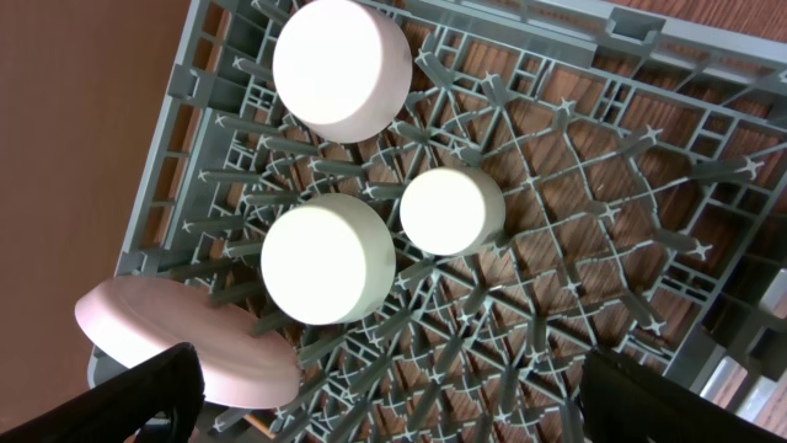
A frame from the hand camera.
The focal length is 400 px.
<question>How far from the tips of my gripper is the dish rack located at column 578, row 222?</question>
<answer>It measures 0.287 meters.</answer>
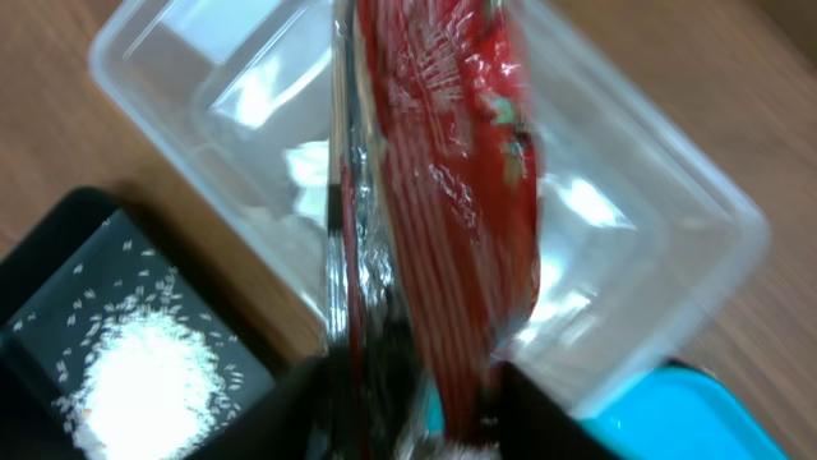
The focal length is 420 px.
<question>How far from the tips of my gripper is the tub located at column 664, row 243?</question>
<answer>It measures 0.256 meters.</answer>
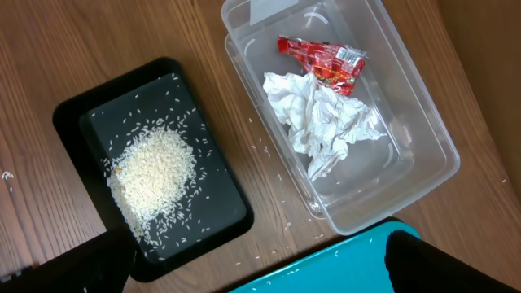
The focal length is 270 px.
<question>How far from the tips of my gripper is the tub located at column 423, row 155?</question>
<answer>It measures 0.374 meters.</answer>
